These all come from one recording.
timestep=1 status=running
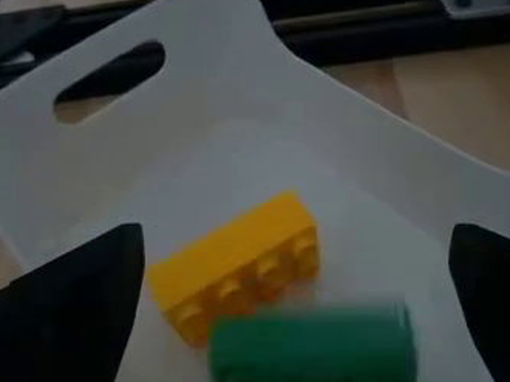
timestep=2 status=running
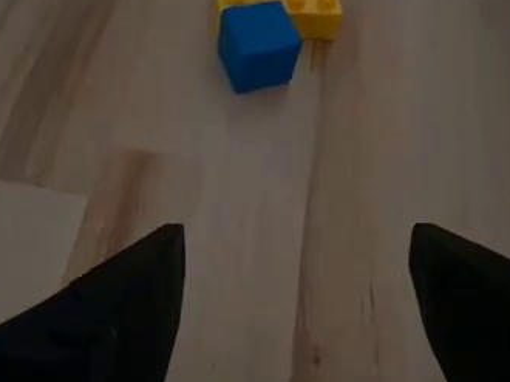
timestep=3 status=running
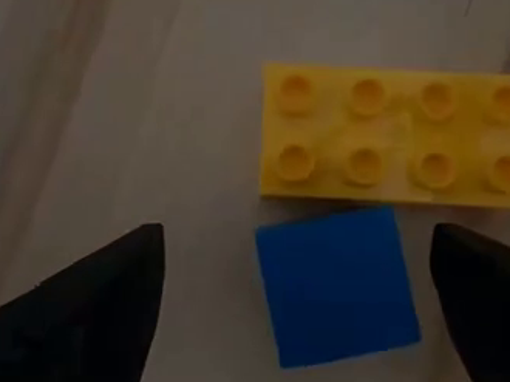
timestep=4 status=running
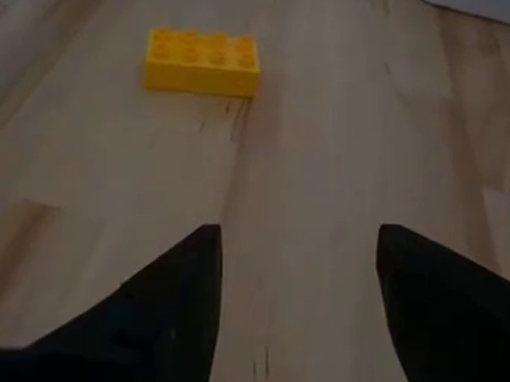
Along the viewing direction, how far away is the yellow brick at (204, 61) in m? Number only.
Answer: 0.280
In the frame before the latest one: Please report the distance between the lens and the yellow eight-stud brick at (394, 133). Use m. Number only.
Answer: 0.117
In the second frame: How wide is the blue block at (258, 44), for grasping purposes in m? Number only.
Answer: 0.041
